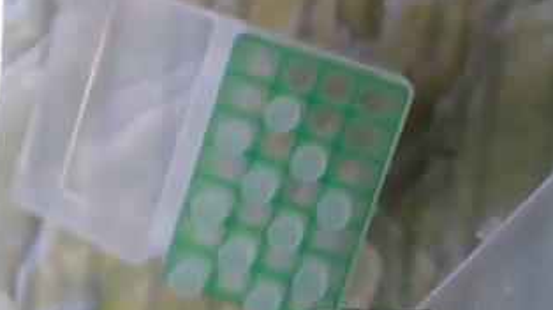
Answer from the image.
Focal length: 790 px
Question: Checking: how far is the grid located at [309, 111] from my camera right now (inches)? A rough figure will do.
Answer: approx. 14 inches

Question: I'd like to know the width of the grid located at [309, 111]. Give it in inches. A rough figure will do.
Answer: approx. 3 inches

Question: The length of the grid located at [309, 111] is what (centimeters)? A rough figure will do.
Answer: approx. 12 centimeters

